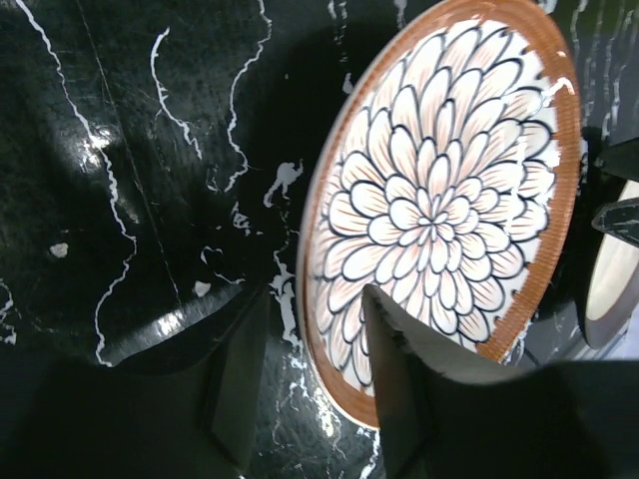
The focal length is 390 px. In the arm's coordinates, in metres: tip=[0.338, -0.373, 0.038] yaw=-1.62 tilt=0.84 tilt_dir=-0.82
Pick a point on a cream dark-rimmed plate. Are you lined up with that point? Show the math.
Cream dark-rimmed plate: pixel (611, 289)
Going straight down, the gripper lands at: (279, 272)
Gap right in the picture ≈ 0.402 m
Gap up in the picture ≈ -0.106 m
Picture right, in the arm's axes = (cos(yaw), sin(yaw)) = (cos(-1.62), sin(-1.62)) = (-0.049, -0.999)
Picture up, in the arm's axes = (-sin(yaw), cos(yaw)) = (0.999, -0.049)
Move = gap right * picture right + gap up * picture up = 0.402 * (-0.049, -0.999) + (-0.106) * (0.999, -0.049) = (-0.126, -0.396) m
New position = tip + move = (0.338, -0.373) + (-0.126, -0.396) = (0.212, -0.769) m
Length of the move = sqrt((-0.126)^2 + (-0.396)^2) = 0.416 m
Lined up (within 0.02 m)? 0.416 >= 0.02, so no
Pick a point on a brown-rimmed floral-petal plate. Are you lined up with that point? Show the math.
Brown-rimmed floral-petal plate: pixel (439, 200)
Going straight down, the gripper lands at: (279, 272)
Gap right in the picture ≈ 0.092 m
Gap up in the picture ≈ 0.024 m
Picture right, in the arm's axes = (cos(yaw), sin(yaw)) = (cos(-1.62), sin(-1.62)) = (-0.049, -0.999)
Picture up, in the arm's axes = (-sin(yaw), cos(yaw)) = (0.999, -0.049)
Move = gap right * picture right + gap up * picture up = 0.092 * (-0.049, -0.999) + 0.024 * (0.999, -0.049) = (0.019, -0.093) m
New position = tip + move = (0.338, -0.373) + (0.019, -0.093) = (0.357, -0.466) m
Length of the move = sqrt(0.019^2 + (-0.093)^2) = 0.095 m
Lined up (within 0.02 m)? 0.095 >= 0.02, so no
